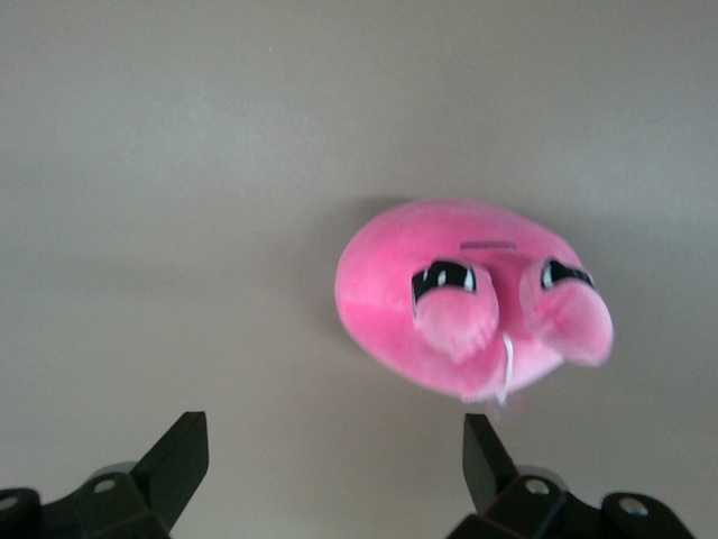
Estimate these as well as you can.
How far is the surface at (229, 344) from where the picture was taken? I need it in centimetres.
Looks like 41.4 cm.
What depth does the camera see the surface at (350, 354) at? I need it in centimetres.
The camera is 41.3 cm from the surface at (350, 354).
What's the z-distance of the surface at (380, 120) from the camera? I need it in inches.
14.6 in from the camera.
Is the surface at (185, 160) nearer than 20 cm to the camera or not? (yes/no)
no
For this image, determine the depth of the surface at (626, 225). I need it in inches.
The camera is 15.1 in from the surface at (626, 225).
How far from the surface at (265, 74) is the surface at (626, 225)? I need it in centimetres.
Around 34.1 cm, point to point.
